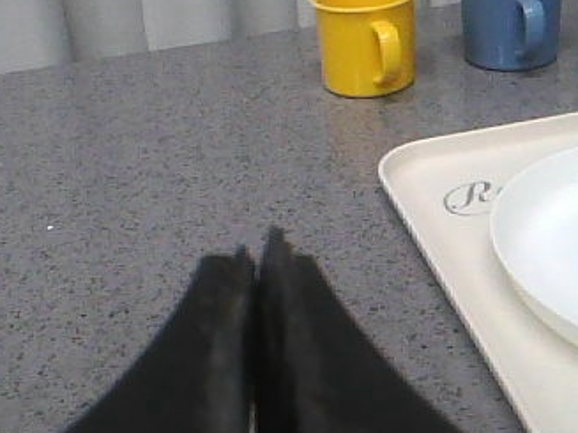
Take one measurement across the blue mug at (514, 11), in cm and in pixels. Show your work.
True span ≈ 6.8 cm
Edges: (462, 11), (559, 11)
Span in pixels = 559 − 462 = 97 px
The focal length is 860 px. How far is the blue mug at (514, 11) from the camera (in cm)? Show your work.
Distance = focal length × true span / span in pixels = 860 × 6.8 / 97 = 60.3 cm
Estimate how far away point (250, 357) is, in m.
0.101
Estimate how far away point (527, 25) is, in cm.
60.9
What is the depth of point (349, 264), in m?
0.433
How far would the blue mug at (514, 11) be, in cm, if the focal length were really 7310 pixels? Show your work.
Distance = focal length × true span / span in pixels = 7310 × 6.8 / 97 = 512.5 cm
